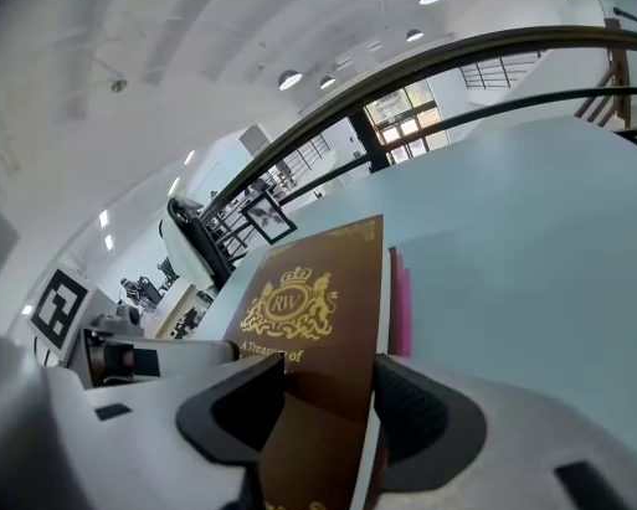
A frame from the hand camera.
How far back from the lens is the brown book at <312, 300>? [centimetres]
Roughly 13.4 centimetres from the viewpoint.
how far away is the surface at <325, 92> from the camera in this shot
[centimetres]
Looks like 481.8 centimetres.
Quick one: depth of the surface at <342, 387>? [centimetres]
It's 9.5 centimetres away.
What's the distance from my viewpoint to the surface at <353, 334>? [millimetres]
Estimated at 108 millimetres.
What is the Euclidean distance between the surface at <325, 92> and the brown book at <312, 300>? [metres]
My estimate is 6.942 metres.
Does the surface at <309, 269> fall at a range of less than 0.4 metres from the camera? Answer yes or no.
Yes.
